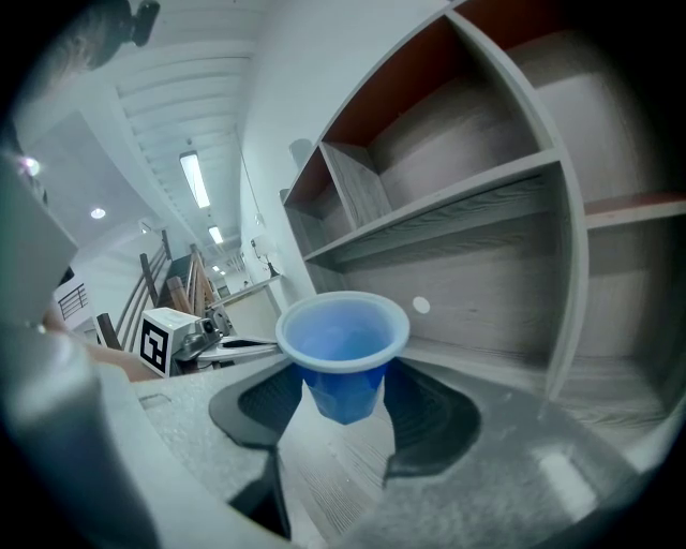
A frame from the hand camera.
Q: Judge whether the spot at pixel <467, 272> lies more than 0.17m away from the camera.
A: No
B: Yes
A: B
Q: What's the range from the camera to the spot at pixel <298, 232>?
A: 0.329m
B: 0.956m
C: 1.629m
D: 0.560m
A: D
Q: Checking: how far is the spot at pixel <419, 306> from my camera right now?
A: 0.406m
B: 0.222m
C: 1.365m
D: 0.745m
A: A
Q: What depth does the camera see the spot at pixel <390, 187> at?
A: 0.537m
B: 0.837m
C: 0.345m
D: 0.221m
A: C
Q: How far is the spot at pixel <399, 296> located from the spot at pixel <298, 232>?
A: 0.611m
B: 0.404m
A: B
